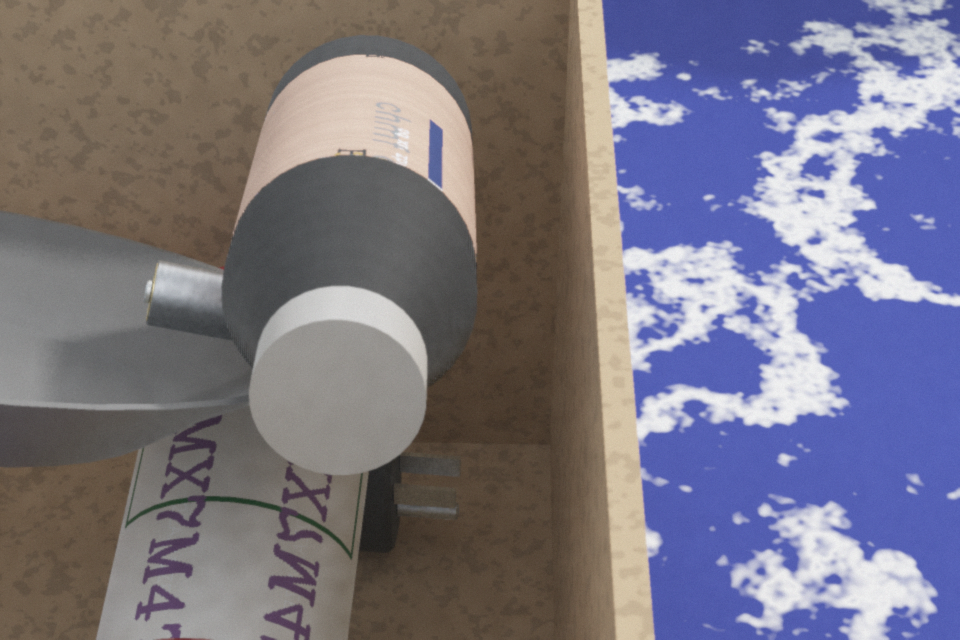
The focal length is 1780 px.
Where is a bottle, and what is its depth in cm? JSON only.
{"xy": [354, 252], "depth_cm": 31.4}
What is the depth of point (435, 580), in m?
0.49
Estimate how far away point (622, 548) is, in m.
0.26
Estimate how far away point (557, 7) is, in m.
0.44
